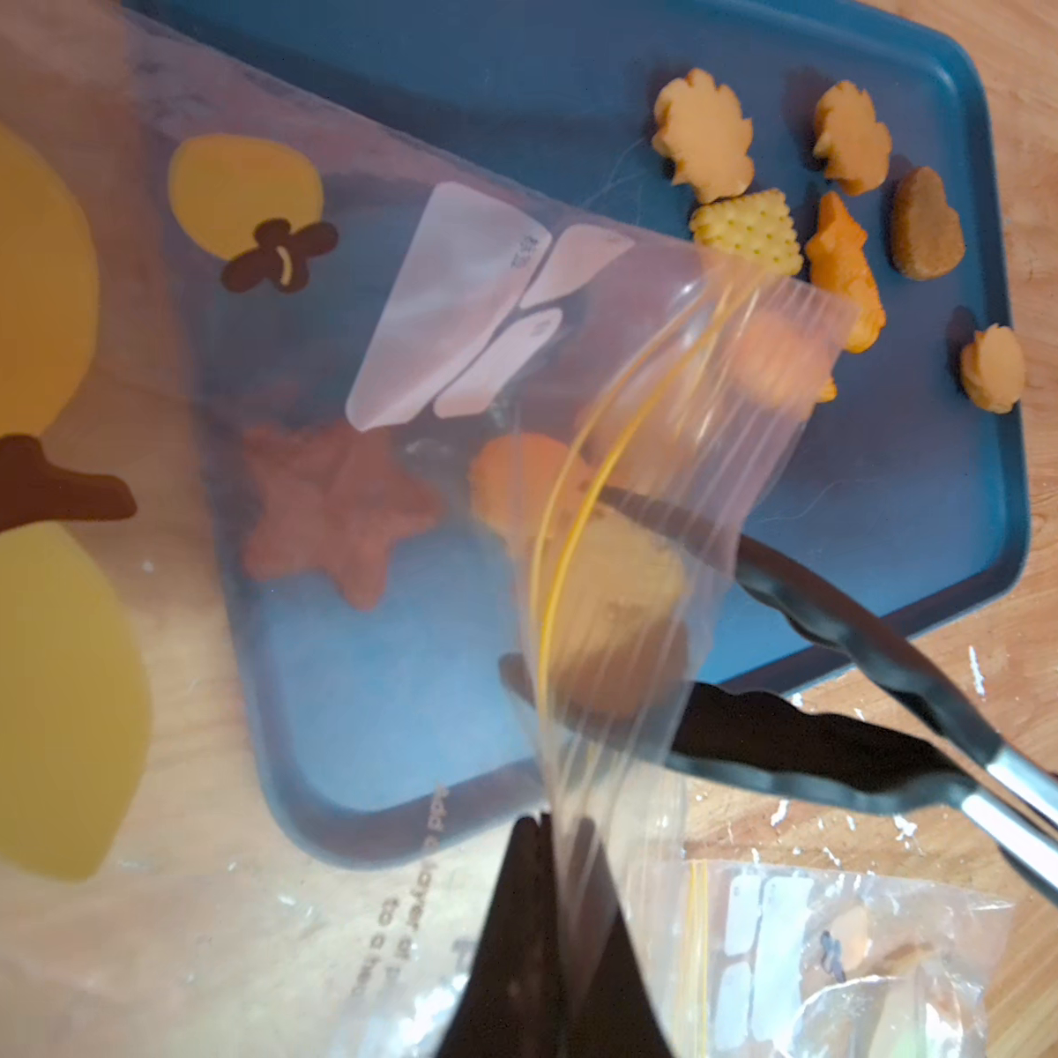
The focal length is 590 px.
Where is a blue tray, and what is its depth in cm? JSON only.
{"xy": [520, 82], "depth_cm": 19.5}
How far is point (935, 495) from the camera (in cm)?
29.8
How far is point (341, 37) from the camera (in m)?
0.17
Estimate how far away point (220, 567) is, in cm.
15.6
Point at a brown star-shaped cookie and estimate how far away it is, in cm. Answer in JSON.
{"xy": [344, 504], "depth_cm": 16.8}
